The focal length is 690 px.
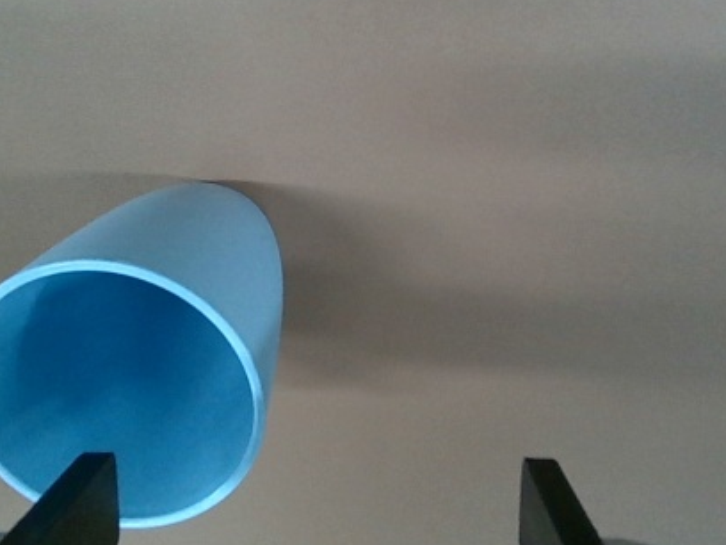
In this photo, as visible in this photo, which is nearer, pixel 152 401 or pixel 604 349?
pixel 152 401

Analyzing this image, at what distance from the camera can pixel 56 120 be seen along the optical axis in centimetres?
24.8

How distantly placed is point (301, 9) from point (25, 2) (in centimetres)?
9.6

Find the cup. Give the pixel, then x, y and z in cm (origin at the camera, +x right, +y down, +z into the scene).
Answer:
(136, 362), at (-7.7, 3.0, 23.8)

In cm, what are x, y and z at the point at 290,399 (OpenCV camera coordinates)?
(-3.0, 5.3, 29.4)

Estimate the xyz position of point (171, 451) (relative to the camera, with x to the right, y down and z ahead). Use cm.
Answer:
(-5.7, 5.3, 21.0)

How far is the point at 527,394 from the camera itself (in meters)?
0.289

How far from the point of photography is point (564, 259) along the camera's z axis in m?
0.264

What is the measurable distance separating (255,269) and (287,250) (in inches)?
2.37

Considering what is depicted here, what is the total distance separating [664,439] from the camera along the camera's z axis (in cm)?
29.5

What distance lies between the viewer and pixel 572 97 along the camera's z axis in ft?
0.782

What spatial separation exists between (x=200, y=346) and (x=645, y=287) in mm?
170

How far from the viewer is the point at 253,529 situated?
0.323m

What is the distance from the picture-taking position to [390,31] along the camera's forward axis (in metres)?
0.231

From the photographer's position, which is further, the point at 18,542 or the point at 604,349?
the point at 604,349

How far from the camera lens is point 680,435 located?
0.294m

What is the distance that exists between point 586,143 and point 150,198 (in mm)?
154

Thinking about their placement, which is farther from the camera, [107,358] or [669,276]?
[669,276]
